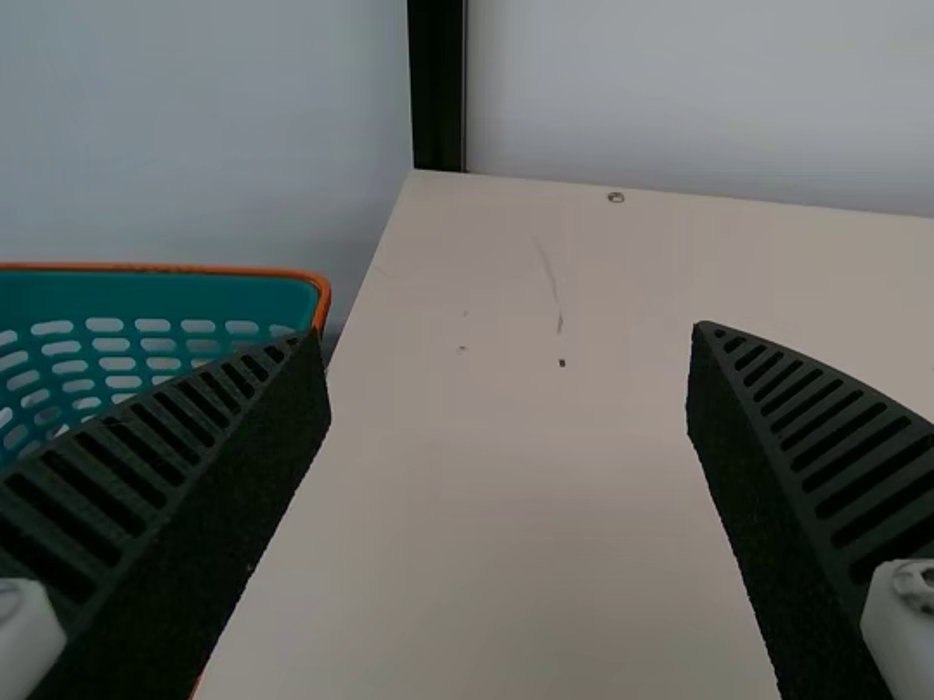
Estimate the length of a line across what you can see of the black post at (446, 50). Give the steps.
Physical size ≈ 4.2 cm
Opposite edges: (409, 50), (467, 50)
Apparent size = 467 - 409 = 58 px
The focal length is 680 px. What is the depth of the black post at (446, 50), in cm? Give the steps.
Distance = focal length × physical size / apparent size = 680 × 4.2 / 58 = 49.2 cm
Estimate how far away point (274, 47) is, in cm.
54.0
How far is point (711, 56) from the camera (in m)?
0.538
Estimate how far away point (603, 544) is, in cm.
30.1
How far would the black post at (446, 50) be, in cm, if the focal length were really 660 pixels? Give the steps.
Distance = focal length × physical size / apparent size = 660 × 4.2 / 58 = 47.8 cm
